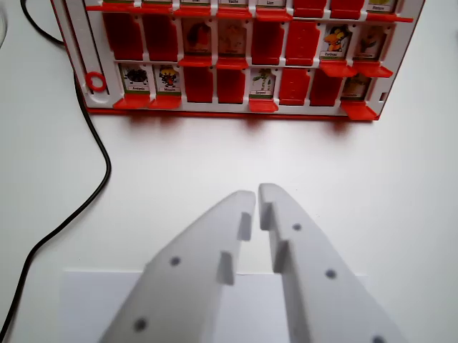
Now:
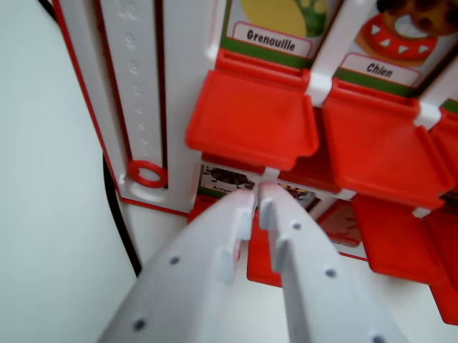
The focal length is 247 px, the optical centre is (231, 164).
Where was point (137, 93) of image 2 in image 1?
[81, 27]
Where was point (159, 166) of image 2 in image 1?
[100, 73]
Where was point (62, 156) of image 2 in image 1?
[53, 99]
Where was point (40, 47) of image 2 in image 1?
[38, 50]
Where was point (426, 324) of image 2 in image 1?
[281, 151]
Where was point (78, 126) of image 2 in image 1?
[61, 82]
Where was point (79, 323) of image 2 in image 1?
[70, 192]
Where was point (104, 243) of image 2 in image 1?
[81, 140]
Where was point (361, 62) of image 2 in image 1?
out of view
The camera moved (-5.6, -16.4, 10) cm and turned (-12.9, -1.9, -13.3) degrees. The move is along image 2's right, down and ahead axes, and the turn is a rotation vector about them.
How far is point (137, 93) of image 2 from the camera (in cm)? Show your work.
In image 1: (81, 27)
Lens distortion: small
Without the rotation = (81, 27) rotated by (12.9, 1.9, 13.3) degrees = (113, -92)
Shift in y = -92 - 93 = -185 px
Pixels from centre = -92 - 164 = -256 px
Depth = (focal length × move down - pixels from centre × move ahead) / shift = (247 × (-16.4) - (-256) × 10) / (-185) = (-4050.8 - (-2560)) / (-185) = -1490.8 / (-185) = 8.1 cm
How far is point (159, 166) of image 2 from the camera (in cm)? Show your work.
In image 1: (100, 73)
Lens distortion: small
Without the rotation = (100, 73) rotated by (12.9, 1.9, 13.3) degrees = (128, -26)
Shift in y = -26 - 166 = -192 px
Pixels from centre = -26 - 164 = -190 px
Depth = (focal length × move down - pixels from centre × move ahead) / shift = (247 × (-16.4) - (-190) × 10) / (-192) = (-4050.8 - (-1900)) / (-192) = -2150.8 / (-192) = 11.2 cm
